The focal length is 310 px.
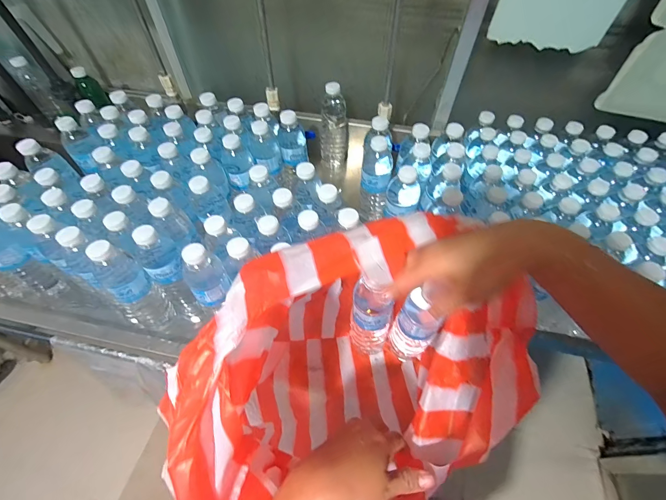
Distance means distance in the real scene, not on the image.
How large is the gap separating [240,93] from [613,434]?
1.775 metres

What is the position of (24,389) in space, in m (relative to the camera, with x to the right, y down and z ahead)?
(-1.286, 0.581, 1.301)

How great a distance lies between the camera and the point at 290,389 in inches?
20.03

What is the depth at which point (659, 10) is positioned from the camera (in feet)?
1.769

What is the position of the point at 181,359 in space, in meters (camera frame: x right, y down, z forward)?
(-0.105, 0.076, 0.217)

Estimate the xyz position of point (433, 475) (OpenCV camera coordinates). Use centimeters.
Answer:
(9.8, 21.9, 30.4)

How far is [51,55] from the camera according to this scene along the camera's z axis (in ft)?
3.009

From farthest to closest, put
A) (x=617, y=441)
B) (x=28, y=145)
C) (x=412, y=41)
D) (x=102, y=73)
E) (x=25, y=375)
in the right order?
1. (x=25, y=375)
2. (x=617, y=441)
3. (x=102, y=73)
4. (x=412, y=41)
5. (x=28, y=145)

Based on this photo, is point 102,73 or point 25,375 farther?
point 25,375

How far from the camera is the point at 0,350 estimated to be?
122.9 centimetres

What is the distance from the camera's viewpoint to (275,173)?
65.3cm

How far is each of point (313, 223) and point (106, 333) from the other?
444 millimetres

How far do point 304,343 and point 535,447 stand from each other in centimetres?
125.5

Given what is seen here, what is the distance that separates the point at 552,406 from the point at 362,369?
47.51 inches

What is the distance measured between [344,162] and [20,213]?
2.149ft

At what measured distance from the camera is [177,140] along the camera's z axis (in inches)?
23.92

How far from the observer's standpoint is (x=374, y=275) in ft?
0.871

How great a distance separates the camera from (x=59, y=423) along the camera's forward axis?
4.256 ft

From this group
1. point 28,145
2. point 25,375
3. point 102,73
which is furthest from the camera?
point 25,375

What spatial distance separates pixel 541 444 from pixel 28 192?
1756 millimetres

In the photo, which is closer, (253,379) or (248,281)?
(248,281)

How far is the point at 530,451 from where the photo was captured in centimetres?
123.3

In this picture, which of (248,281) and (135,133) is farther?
(135,133)
